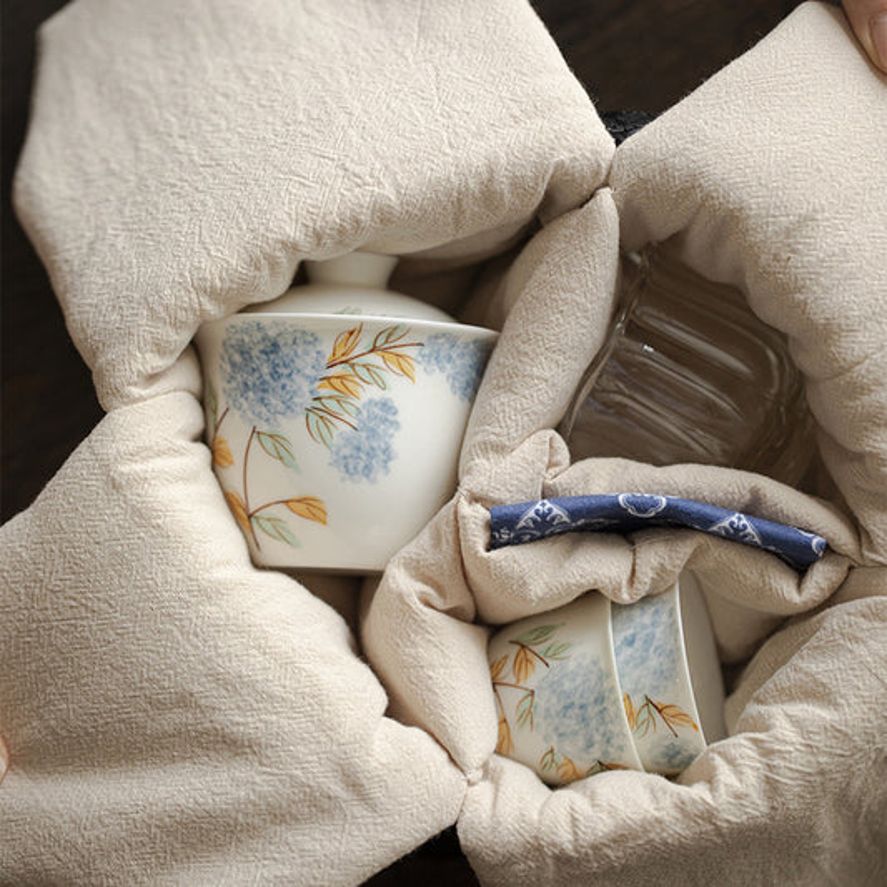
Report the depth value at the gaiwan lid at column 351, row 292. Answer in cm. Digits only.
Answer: 41.3
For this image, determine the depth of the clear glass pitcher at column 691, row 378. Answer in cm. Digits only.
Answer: 44.1
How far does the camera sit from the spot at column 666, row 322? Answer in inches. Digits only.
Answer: 17.5
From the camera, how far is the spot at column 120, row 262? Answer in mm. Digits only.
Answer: 400
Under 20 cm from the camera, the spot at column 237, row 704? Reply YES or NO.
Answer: NO
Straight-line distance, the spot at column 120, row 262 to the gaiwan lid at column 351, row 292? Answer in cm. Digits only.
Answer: 7.0
